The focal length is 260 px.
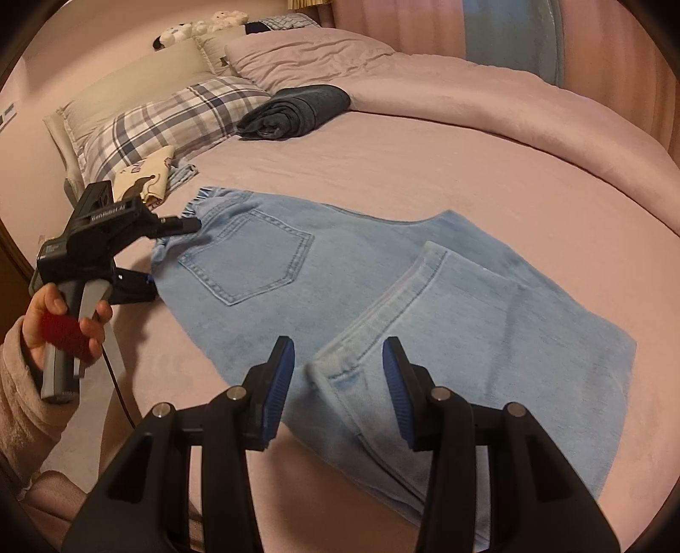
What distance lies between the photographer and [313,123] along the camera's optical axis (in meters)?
0.477

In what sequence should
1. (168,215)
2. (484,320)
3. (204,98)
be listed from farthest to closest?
(204,98)
(168,215)
(484,320)

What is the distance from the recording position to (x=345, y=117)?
1.741ft

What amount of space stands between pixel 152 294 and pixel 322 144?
371 millimetres

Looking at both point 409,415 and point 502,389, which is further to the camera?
point 502,389

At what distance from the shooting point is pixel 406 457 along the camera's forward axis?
0.373ft

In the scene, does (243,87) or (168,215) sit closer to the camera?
(168,215)

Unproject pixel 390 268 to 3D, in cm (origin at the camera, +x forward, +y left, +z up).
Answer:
(19.9, -4.0, 0.7)

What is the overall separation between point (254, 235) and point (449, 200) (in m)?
0.221

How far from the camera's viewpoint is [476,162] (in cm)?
32.7

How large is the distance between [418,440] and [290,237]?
204 mm

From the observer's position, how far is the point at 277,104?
1.473 ft

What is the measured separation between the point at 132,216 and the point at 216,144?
0.507 metres

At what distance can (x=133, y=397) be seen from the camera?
0.164 m

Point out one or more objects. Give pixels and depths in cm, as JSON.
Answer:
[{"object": "rolled dark grey garment", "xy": [298, 109], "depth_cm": 44.7}, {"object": "folded-over hem", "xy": [340, 370], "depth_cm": 14.7}, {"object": "plaid pillow", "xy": [170, 123], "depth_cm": 47.7}, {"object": "pink bed sheet", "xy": [425, 179], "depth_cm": 31.1}, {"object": "light blue denim pants", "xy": [383, 306], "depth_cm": 17.6}, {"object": "bunched pink duvet", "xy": [468, 98], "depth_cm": 37.9}]

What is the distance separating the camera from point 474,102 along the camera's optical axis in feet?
1.228

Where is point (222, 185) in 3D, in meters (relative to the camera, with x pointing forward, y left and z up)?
(0.392, 0.196, 0.156)

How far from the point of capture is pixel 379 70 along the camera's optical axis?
719 millimetres
